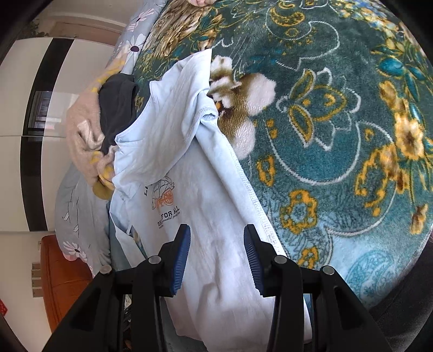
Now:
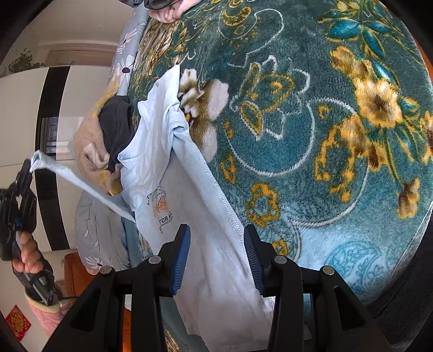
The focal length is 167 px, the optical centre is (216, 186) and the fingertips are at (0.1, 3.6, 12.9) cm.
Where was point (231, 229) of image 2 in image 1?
[264, 234]
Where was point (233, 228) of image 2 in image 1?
[266, 233]
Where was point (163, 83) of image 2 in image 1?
[191, 65]
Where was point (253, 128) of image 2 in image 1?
[302, 134]
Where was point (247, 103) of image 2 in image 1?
[298, 107]
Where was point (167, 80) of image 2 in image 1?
[197, 63]
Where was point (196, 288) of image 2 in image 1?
[202, 291]
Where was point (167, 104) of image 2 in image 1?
[196, 88]
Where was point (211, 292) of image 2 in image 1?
[221, 296]
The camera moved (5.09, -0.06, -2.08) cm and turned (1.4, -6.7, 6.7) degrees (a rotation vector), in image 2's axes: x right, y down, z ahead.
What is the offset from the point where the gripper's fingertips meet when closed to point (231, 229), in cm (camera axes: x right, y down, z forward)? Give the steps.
Match in image 1: (264, 234)
Lens distortion: small
With the camera's turn undone = (264, 234) rotated by (-1.4, 6.7, -6.7) degrees = (292, 233)
Parallax in x = 292 − 231 = 61 px
Pixels from centre = 292 − 216 = 76 px
Depth = (focal length × move right − pixels from centre × move ahead) / parallax = (167 × 5.09 − 76 × (-2.08)) / 61 = (850.03 − (-158.08)) / 61 = 1008.11 / 61 = 16.5 cm
Right of the camera ≈ 1.6 cm
Down from the camera ≈ 4.4 cm
From the fingertips = (right, down, depth) − fingertips = (1.6, 4.4, 16.5) − (0.1, 3.6, 12.9) = (1.5, 0.8, 3.6) cm
Between the fingers? no
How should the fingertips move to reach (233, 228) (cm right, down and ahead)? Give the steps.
Match in image 1: (266, 233)
Lens distortion: small
With the camera's turn undone = (266, 233) rotated by (-1.4, 6.7, -6.7) degrees = (294, 232)
Parallax in x = 294 − 233 = 61 px
Pixels from centre = 294 − 216 = 78 px
Depth = (focal length × move right − pixels from centre × move ahead) / parallax = (167 × 5.09 − 78 × (-2.08)) / 61 = (850.03 − (-162.24)) / 61 = 1012.27 / 61 = 16.6 cm
Right of the camera ≈ 1.8 cm
Down from the camera ≈ 4.3 cm
From the fingertips = (right, down, depth) − fingertips = (1.8, 4.3, 16.6) − (0.1, 3.6, 12.9) = (1.7, 0.7, 3.7) cm
Between the fingers? no
